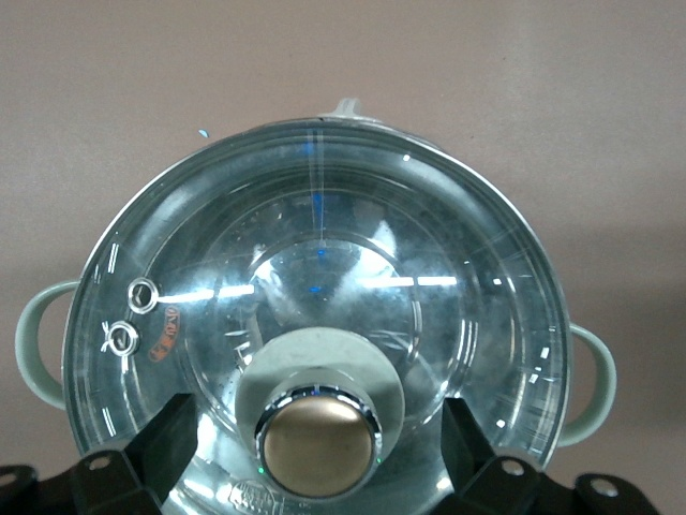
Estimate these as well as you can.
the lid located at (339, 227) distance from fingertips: 80 mm
